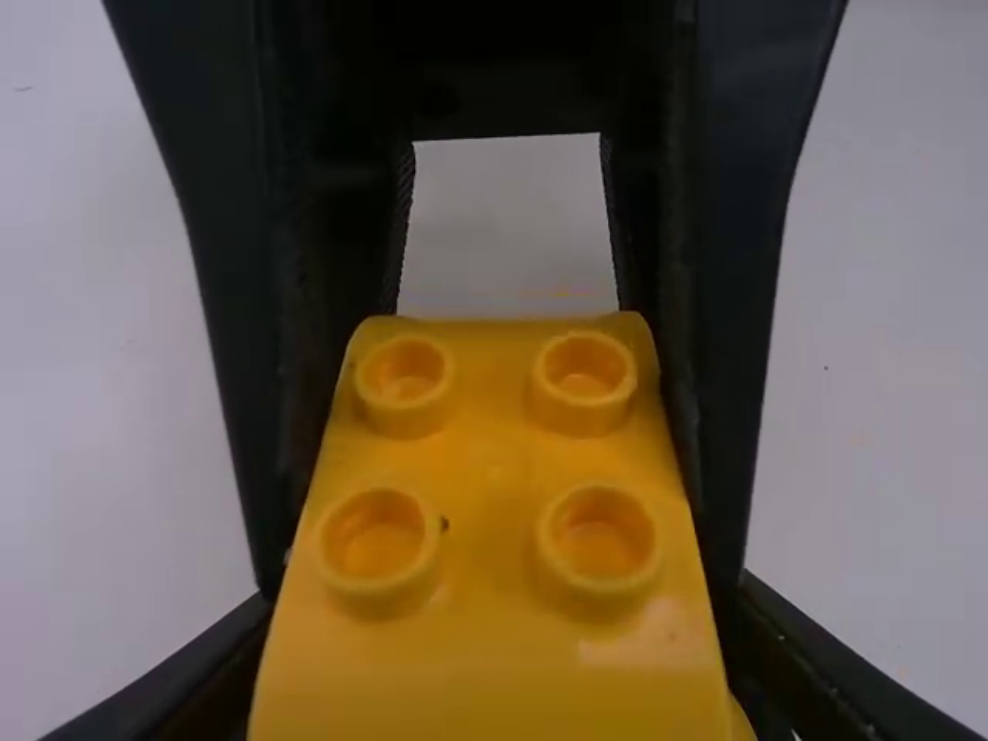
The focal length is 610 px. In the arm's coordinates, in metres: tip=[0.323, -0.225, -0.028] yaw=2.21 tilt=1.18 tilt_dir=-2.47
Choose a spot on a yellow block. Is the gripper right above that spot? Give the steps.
Yellow block: pixel (494, 511)
Going straight down, the gripper lands at: (510, 595)
Error right in the image ≈ 0.001 m
Error up in the image ≈ -0.006 m (as if seen from straight overhead; perspective puts the point's pixel above the landing spot)
Image right, in the arm's axes = (cos(yaw), sin(yaw)) = (cos(2.21), sin(2.21)) = (-0.597, 0.803)
Image up, in the arm's axes = (-sin(yaw), cos(yaw)) = (-0.803, -0.597)
Move = error right * image right + error up * image up = 0.001 * (-0.597, 0.803) + (-0.006) * (-0.803, -0.597) = (0.004, 0.004) m
New position = tip + move = (0.323, -0.225) + (0.004, 0.004) = (0.327, -0.221) m
Length of the move = sqrt(0.004^2 + 0.004^2) = 0.006 m
Lined up (within 0.02 m)? 0.006 < 0.02, so yes
